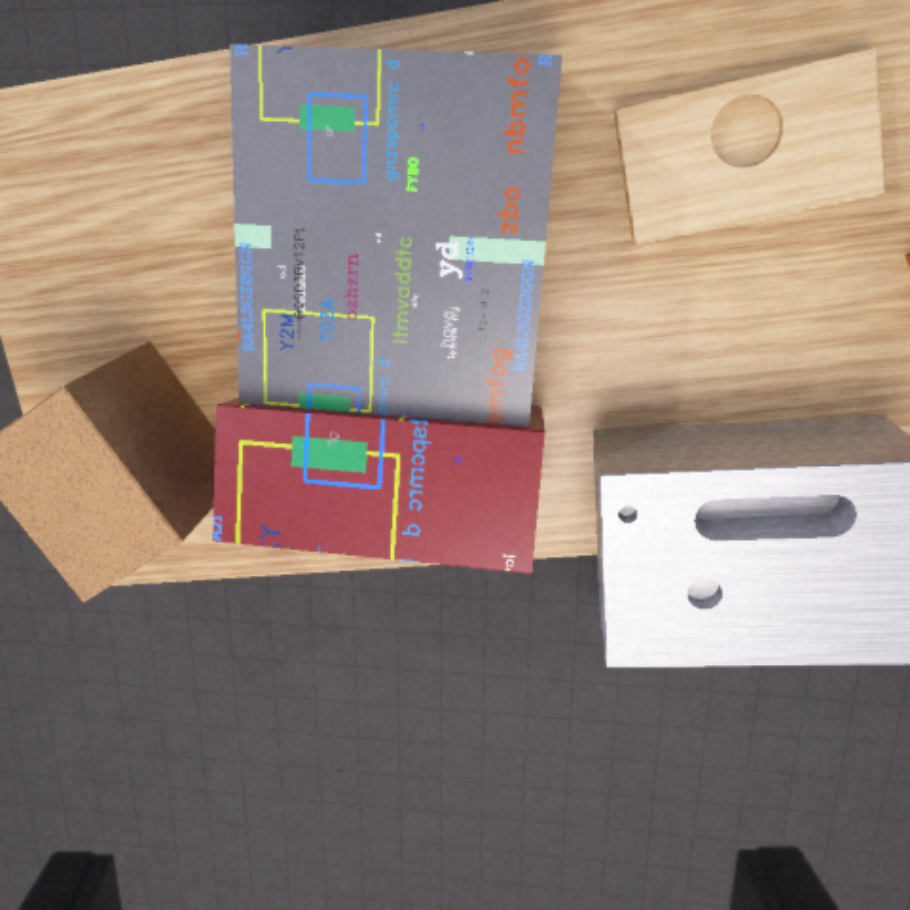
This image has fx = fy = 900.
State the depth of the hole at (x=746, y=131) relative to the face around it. Around 0.006 m
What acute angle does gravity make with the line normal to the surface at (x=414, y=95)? Around 0°
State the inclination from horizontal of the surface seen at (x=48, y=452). Around 0°
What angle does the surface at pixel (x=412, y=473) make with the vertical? Around 80°
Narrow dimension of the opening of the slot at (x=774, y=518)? Around 0.016 m
